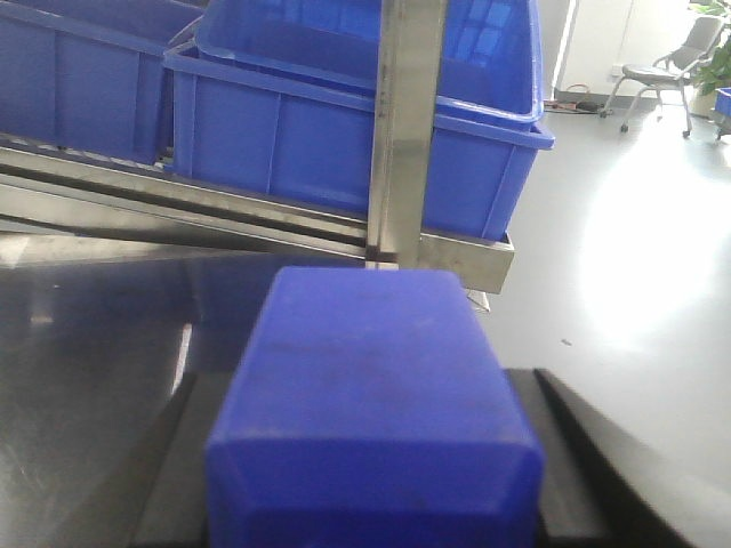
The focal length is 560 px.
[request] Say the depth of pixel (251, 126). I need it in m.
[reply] ~0.695 m.
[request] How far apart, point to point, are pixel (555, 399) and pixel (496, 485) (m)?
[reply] ~0.035 m.
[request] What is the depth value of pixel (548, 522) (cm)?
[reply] ~7.4 cm.
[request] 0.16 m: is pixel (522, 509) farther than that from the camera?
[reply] No.
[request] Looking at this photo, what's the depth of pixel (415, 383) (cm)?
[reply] ~8.2 cm.
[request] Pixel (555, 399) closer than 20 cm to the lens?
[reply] Yes.
